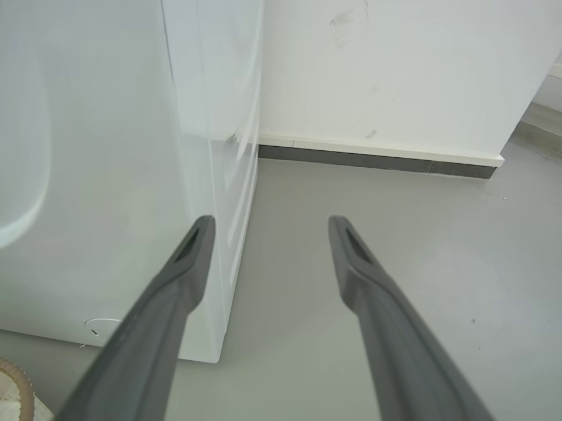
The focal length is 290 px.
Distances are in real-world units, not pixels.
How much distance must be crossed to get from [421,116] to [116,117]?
0.782 meters

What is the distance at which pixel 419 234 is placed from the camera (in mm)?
692

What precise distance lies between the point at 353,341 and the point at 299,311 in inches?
3.99

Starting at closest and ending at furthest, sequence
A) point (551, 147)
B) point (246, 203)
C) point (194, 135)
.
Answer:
point (194, 135) → point (246, 203) → point (551, 147)

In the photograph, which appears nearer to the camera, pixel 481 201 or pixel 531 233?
pixel 531 233

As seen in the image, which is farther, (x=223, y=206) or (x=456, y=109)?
(x=456, y=109)

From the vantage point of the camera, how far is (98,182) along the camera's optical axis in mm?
189

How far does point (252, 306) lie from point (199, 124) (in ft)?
1.298

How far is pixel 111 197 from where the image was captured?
19.8cm

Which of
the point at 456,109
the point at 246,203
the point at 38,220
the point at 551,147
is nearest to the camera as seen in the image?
the point at 38,220

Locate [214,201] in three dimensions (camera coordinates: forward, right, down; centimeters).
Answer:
(27.7, -6.5, -0.9)

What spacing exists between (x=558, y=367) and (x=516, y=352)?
0.223ft

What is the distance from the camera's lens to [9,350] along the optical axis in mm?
412

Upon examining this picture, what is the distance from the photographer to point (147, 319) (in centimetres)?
6.9

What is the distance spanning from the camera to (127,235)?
0.226m

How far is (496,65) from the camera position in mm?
673

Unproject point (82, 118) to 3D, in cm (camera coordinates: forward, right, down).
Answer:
(15.7, -11.3, -5.2)

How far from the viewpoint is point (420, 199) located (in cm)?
78.9

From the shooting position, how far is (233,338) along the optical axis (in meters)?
0.474

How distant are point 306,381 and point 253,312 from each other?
139 mm

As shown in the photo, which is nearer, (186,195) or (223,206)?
(186,195)

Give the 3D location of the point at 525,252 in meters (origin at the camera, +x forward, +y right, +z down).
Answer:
(0.675, 0.562, 0.098)

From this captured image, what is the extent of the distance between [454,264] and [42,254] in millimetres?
708
